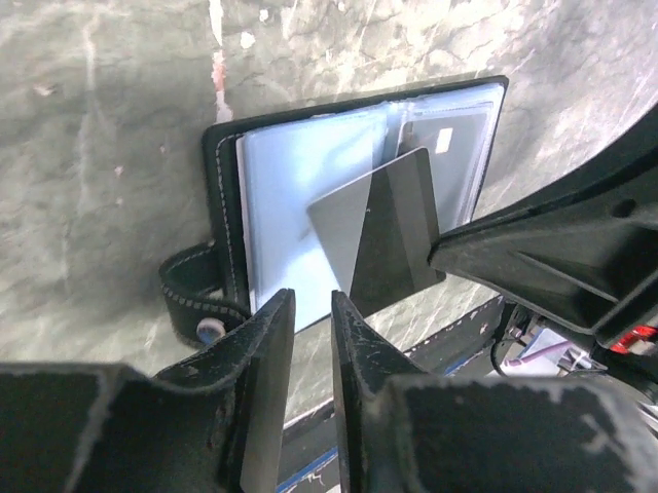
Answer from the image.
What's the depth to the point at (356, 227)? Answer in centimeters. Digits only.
16.9

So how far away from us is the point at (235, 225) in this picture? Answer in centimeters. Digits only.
13.4

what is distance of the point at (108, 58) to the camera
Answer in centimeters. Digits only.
9.8

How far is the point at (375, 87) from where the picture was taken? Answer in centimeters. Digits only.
15.5

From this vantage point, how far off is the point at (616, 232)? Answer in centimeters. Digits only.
16.1

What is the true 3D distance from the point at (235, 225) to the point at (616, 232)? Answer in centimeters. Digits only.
15.0

